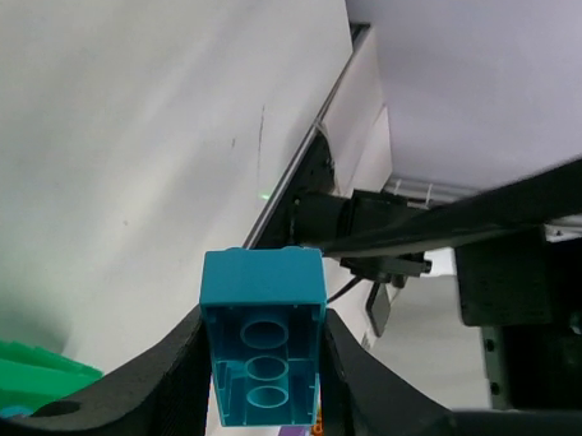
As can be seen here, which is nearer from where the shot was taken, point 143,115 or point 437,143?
point 143,115

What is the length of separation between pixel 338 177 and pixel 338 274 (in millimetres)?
175

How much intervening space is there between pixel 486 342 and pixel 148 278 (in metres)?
0.242

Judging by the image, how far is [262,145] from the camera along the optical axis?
487mm

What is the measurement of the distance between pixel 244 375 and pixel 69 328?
21.3 centimetres

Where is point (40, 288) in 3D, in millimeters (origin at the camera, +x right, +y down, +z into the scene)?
(-146, 41, 286)

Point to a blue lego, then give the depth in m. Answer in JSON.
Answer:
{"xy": [264, 353], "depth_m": 0.131}

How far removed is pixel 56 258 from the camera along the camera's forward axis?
11.54 inches

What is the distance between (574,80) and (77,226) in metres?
0.603

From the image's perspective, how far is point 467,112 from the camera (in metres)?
0.725

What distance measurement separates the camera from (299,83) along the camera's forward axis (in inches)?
21.03

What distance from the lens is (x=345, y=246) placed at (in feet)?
0.698

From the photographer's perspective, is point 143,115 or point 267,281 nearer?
point 267,281

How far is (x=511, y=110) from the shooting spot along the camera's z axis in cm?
69.4

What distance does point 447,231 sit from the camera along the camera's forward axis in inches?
7.82

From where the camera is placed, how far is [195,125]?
39.1 cm

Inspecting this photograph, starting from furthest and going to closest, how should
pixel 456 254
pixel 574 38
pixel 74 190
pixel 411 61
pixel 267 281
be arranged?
pixel 411 61
pixel 574 38
pixel 74 190
pixel 456 254
pixel 267 281

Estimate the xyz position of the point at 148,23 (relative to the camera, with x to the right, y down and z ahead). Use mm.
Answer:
(-92, -125, 330)
